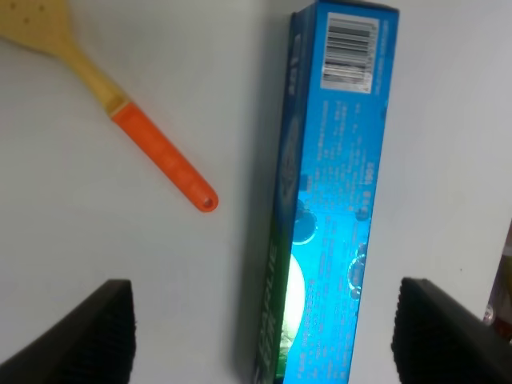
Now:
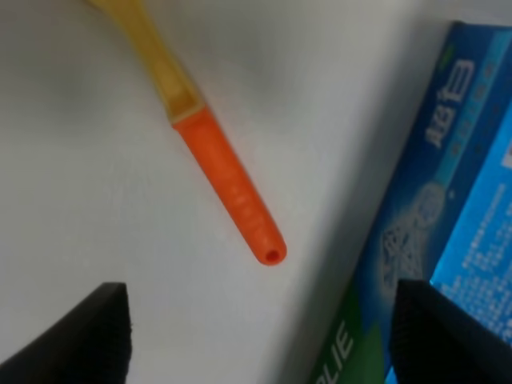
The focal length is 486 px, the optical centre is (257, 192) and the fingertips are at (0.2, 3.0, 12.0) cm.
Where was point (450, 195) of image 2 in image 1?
[300, 119]
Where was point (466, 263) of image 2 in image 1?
[319, 157]
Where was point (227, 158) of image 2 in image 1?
[155, 135]
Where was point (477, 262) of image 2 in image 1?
[326, 155]
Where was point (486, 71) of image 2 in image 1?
[304, 35]
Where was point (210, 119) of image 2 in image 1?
[136, 110]
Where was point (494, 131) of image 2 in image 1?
[311, 68]
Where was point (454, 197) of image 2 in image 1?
[302, 119]
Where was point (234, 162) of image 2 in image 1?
[161, 138]
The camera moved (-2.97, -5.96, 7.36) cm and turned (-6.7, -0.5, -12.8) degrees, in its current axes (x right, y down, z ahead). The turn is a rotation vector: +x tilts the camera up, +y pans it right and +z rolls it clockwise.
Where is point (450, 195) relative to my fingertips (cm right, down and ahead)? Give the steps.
In image 1: (300, 119)
Lens distortion: small
With the camera's turn undone = (300, 119) rotated by (6.7, 0.5, 12.8) degrees = (327, 72)
Parallax in x = 327 − 450 = -123 px
Pixels from centre = 327 − 257 = 70 px
Depth = (focal length × move right − pixels from centre × move ahead) ÷ parallax = (486 × (-2.97) − 70 × 7.36) ÷ (-123) = (-1443.42 − 515.2) ÷ (-123) = -1958.62 ÷ (-123) = 15.9 cm
Right of the camera = (x − centre x) × depth ÷ focal length = (450 − 257) × 15.9 ÷ 486 = 6.3 cm
Down from the camera = (y − centre y) × depth ÷ focal length = (195 − 192) × 15.9 ÷ 486 = 0.1 cm
Offset = (right, down, depth) − fingertips = (6.3, 0.1, 15.9) − (0.2, 3.0, 12.0) = (6.1, -2.9, 3.9) cm
Between the fingers? no
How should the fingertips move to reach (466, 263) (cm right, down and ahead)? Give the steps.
In image 1: (319, 157)
Lens distortion: small
With the camera's turn undone = (319, 157) rotated by (6.7, 0.5, 12.8) degrees = (337, 115)
Parallax in y = 115 − 263 = -148 px
Pixels from centre = 115 − 192 = -77 px
Depth = (focal length × move down − pixels from centre × move ahead) ÷ parallax = (486 × (-5.96) − (-77) × 7.36) ÷ (-148) = (-2896.56 − (-566.72)) ÷ (-148) = -2329.84 ÷ (-148) = 15.7 cm
Right of the camera = (x − centre x) × depth ÷ focal length = (466 − 257) × 15.7 ÷ 486 = 6.8 cm
Down from the camera = (y − centre y) × depth ÷ focal length = (263 − 192) × 15.7 ÷ 486 = 2.3 cm
Offset = (right, down, depth) − fingertips = (6.8, 2.3, 15.7) − (0.2, 3.0, 12.0) = (6.6, -0.7, 3.7) cm
Between the fingers? no
